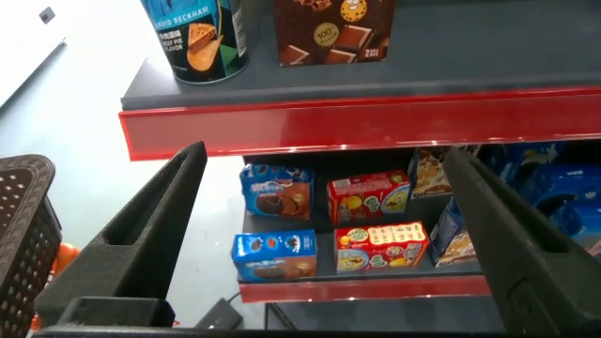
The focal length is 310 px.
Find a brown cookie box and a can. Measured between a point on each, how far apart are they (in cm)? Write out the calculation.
Brown cookie box: pixel (301, 15), depth ≈ 22.6 cm
Can: pixel (199, 28), depth ≈ 22.4 cm
Difference in the image plane ≈ 7.6 cm
Depth difference = 22.6 - 22.4 = 0.2 cm
Total distance = sqrt(difference in the image plane^2 + depth difference^2) = sqrt(7.6^2 + 0.2^2) = 7.6 cm
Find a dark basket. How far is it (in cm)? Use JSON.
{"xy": [30, 228], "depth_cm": 25.5}
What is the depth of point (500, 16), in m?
0.296
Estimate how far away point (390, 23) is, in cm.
23.0
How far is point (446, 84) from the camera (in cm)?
23.5
